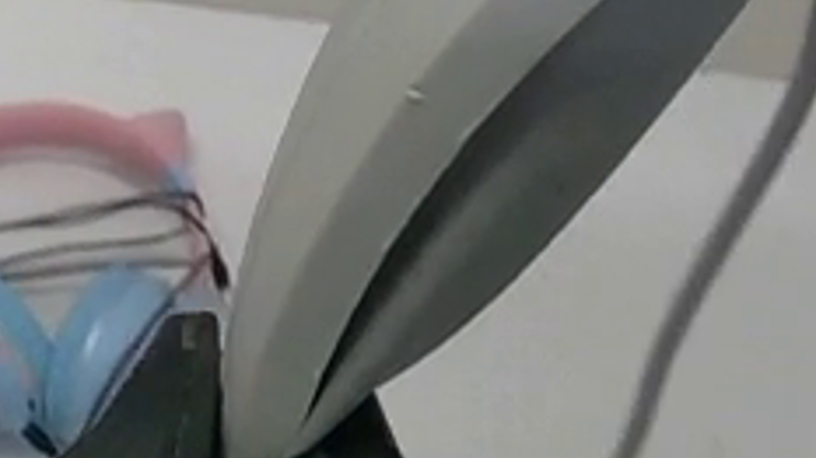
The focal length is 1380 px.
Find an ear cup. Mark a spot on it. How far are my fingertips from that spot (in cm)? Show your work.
Where the fingertips would meet: at (266, 362), depth ≈ 14.9 cm
Ear cup: at (124, 309), depth ≈ 64.9 cm
Ahead = object depth − fingertip depth = 64.9 − 14.9 = 50.0 cm
Right of the fingertips ≈ -8.7 cm
Down from the fingertips ≈ 3.1 cm
Total distance = √(ahead² + right² + down²) = √(50.0² + (-8.7)² + 3.1²) = 50.8 cm
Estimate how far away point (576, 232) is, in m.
0.838
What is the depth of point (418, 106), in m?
0.096
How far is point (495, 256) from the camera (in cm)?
11.0
